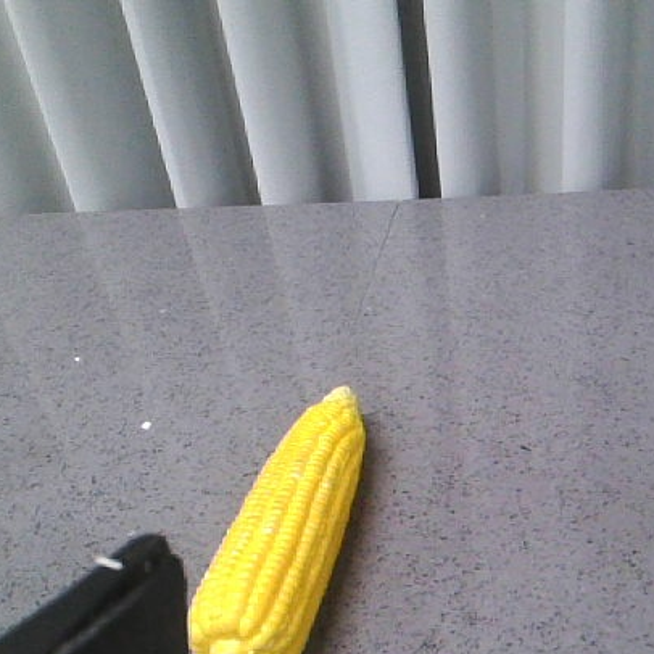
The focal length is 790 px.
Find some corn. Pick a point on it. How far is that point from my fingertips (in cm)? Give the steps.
Where the fingertips would meet: pixel (443, 585), depth ≈ 11.7 cm
Corn: pixel (287, 540), depth ≈ 33.4 cm
Ahead = object depth − fingertip depth = 33.4 − 11.7 = 21.7 cm
Right of the fingertips ≈ -6.0 cm
Down from the fingertips ≈ 4.1 cm
Total distance = √(ahead² + right² + down²) = √(21.7² + (-6.0)² + 4.1²) = 22.9 cm
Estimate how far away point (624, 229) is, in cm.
65.7
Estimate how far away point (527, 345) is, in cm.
52.7
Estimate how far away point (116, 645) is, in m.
0.093
